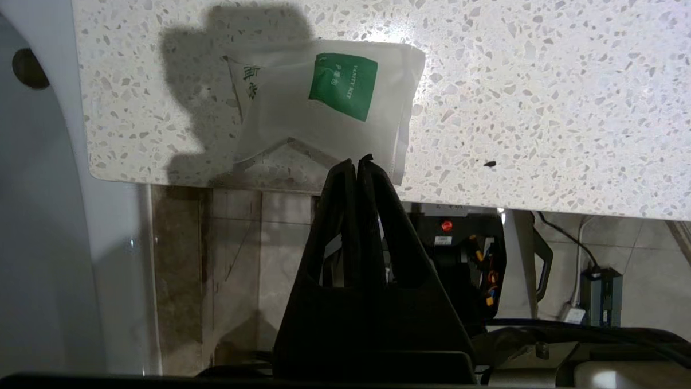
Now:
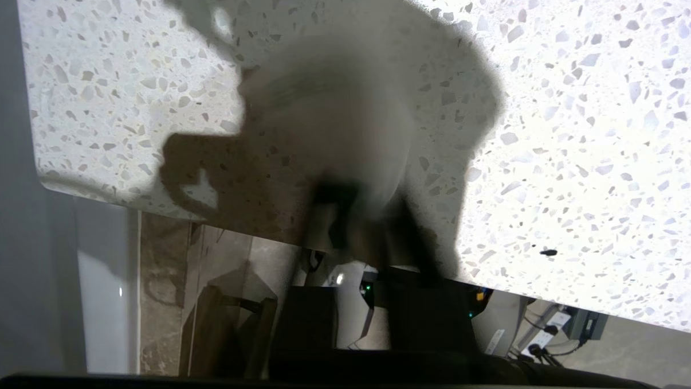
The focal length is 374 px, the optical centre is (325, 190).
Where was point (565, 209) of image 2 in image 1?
[492, 126]
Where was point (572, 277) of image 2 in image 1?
[514, 182]
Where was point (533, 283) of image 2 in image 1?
[486, 193]
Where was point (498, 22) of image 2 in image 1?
out of view
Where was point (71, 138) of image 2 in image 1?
[115, 133]
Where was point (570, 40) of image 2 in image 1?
[458, 1]
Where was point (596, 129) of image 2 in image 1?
[495, 60]
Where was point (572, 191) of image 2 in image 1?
[492, 110]
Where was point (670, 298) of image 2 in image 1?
[592, 186]
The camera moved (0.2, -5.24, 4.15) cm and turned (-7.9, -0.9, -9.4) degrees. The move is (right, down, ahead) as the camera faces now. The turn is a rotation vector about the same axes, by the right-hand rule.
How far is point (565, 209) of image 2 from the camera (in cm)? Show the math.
In image 1: (492, 126)
Lens distortion: small
With the camera's turn undone = (492, 126) rotated by (7.9, 0.9, 9.4) degrees = (517, 101)
Disparity in y = 101 - 209 = -108 px
Pixels from centre = 101 - 190 = -89 px
Depth = (focal length · move down - pixels from centre · move ahead) / disparity = (374 · (-5.24) - (-89) · 4.15) / (-108) = (-1959.76 - (-369.35)) / (-108) = -1590.41 / (-108) = 14.7 cm
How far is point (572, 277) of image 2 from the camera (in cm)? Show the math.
In image 1: (514, 182)
Lens distortion: small
With the camera's turn undone = (514, 182) rotated by (7.9, 0.9, 9.4) degrees = (526, 162)
Disparity in y = 162 - 277 = -115 px
Pixels from centre = 162 - 190 = -28 px
Depth = (focal length · move down - pixels from centre · move ahead) / disparity = (374 · (-5.24) - (-28) · 4.15) / (-115) = (-1959.76 - (-116.2)) / (-115) = -1843.56 / (-115) = 16.0 cm
